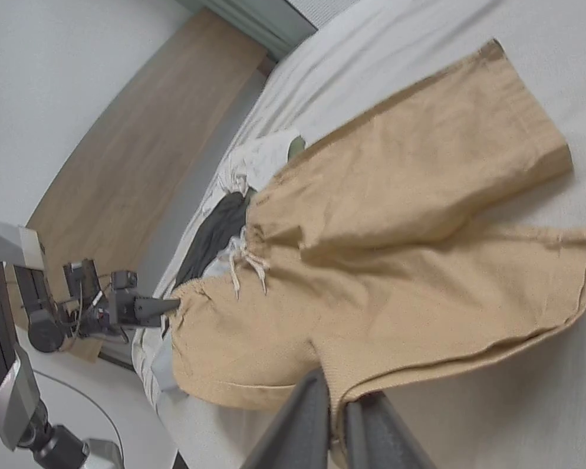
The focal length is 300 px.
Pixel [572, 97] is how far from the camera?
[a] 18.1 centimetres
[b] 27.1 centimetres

a

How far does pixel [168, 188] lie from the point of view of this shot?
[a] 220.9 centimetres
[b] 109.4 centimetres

b

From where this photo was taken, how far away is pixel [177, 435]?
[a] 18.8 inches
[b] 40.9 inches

a

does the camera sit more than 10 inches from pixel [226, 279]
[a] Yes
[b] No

a

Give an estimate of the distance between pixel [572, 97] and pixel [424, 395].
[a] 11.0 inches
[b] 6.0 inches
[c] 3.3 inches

a

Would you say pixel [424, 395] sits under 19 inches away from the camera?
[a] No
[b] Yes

b

